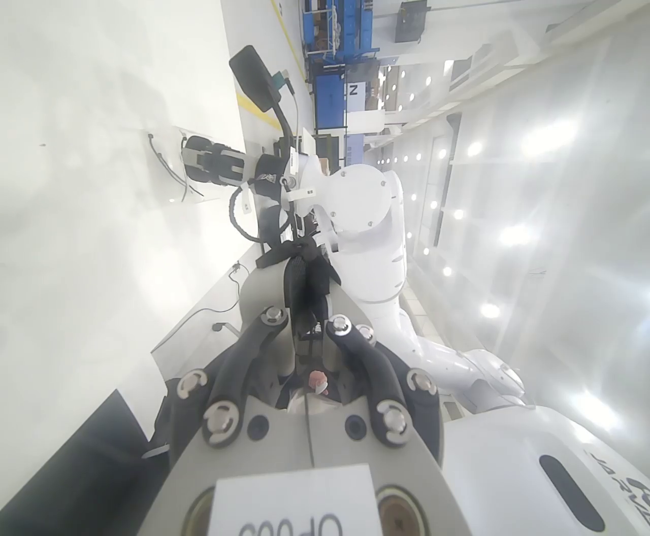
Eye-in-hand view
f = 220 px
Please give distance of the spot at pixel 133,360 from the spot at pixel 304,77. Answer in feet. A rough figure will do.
20 ft
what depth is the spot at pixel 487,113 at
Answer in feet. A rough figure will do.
15 ft
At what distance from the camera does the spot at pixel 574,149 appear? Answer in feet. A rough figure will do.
11 ft
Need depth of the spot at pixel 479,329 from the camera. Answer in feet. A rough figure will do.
16 ft
